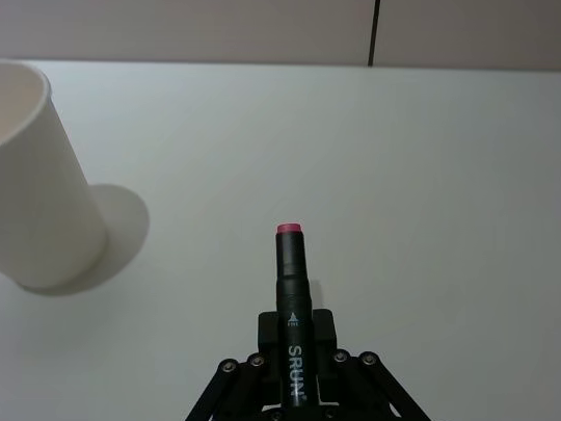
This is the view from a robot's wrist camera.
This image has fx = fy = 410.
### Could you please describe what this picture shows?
A black robotic gripper is over a plain white surface with a dark, pen-like marker between its jaws, and a white cup stands off to the left.

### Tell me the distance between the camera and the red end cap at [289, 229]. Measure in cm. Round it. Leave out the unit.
18

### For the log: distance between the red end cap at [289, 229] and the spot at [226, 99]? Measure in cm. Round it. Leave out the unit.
19

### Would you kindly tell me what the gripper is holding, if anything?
The gripper appears to be holding a black marker with a pinkish-red end.

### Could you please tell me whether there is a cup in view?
Yes, there is a cup in view.

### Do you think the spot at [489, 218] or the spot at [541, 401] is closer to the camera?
spot at [541, 401]

